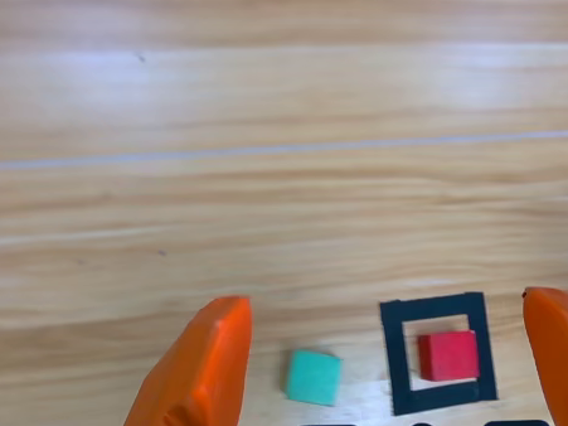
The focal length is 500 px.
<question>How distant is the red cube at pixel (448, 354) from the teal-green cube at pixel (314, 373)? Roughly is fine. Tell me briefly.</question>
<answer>Just about 0.12 m.</answer>
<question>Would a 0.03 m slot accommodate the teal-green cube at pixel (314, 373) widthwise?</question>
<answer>No.</answer>
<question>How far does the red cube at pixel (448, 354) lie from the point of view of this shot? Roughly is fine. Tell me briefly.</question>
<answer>Somewhere near 0.42 m.</answer>
